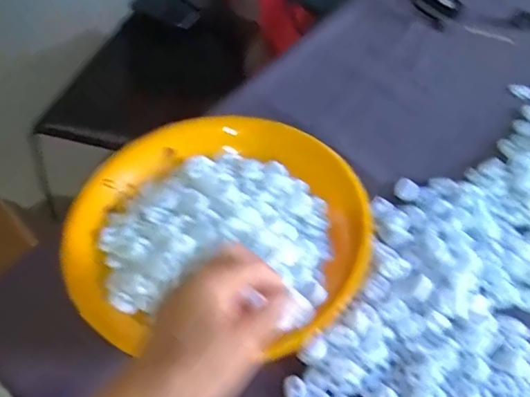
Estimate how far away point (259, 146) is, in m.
0.440
